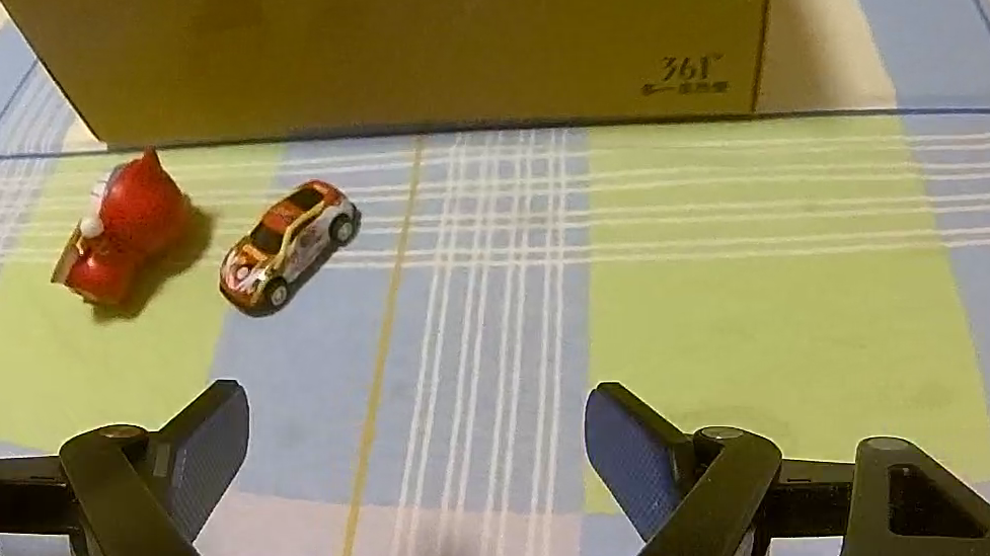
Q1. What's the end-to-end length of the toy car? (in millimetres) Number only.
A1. 65

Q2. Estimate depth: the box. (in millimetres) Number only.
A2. 290

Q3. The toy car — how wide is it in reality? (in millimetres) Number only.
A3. 31

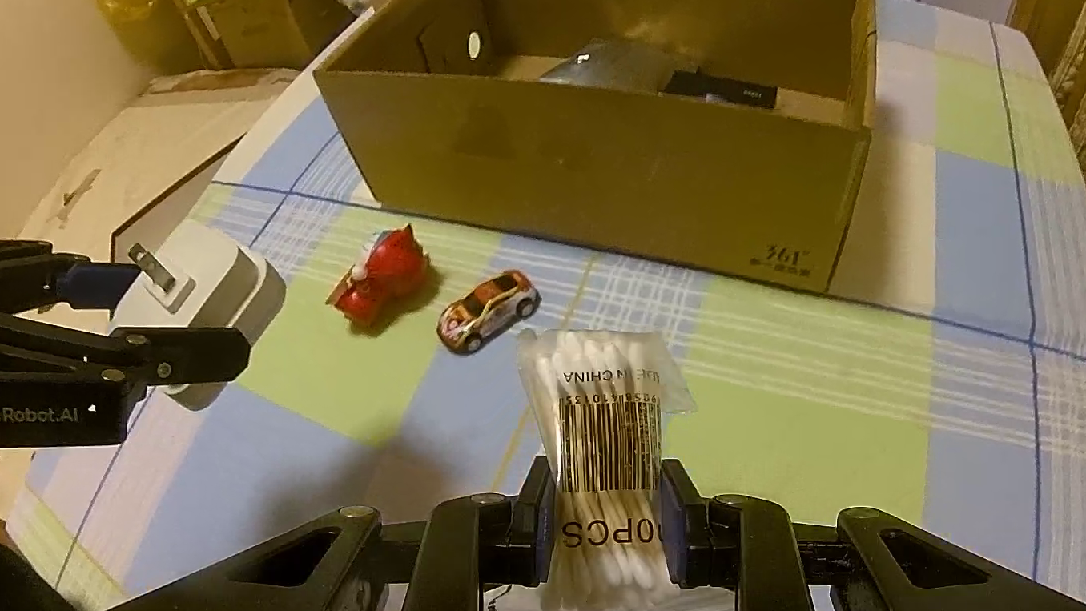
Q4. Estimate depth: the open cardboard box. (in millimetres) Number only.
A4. 320

